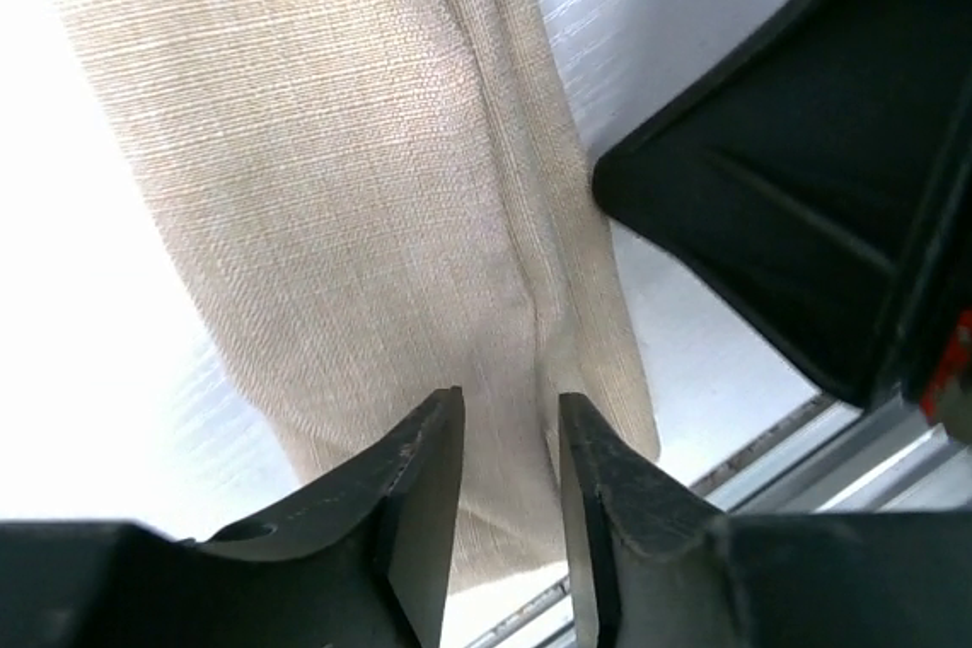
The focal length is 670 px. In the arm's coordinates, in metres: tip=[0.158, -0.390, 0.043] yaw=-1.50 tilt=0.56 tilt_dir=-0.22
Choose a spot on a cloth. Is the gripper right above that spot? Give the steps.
Cloth: pixel (331, 98)
Spot straight below the gripper: (508, 402)
Error right in the picture: about -0.034 m
Error up in the picture: about 0.066 m
Picture right, in the arm's axes = (cos(yaw), sin(yaw)) = (cos(-1.50), sin(-1.50)) = (0.071, -0.997)
Picture up, in the arm's axes = (-sin(yaw), cos(yaw)) = (0.997, 0.071)
Move = error right * picture right + error up * picture up = -0.034 * (0.071, -0.997) + 0.066 * (0.997, 0.071) = (0.063, 0.039) m
Target = tip + move = (0.158, -0.390) + (0.063, 0.039) = (0.221, -0.351) m
Distance to move = sqrt(0.063^2 + 0.039^2) = 0.074 m
Lined up (within 0.02 m)? 0.074 >= 0.02, so no
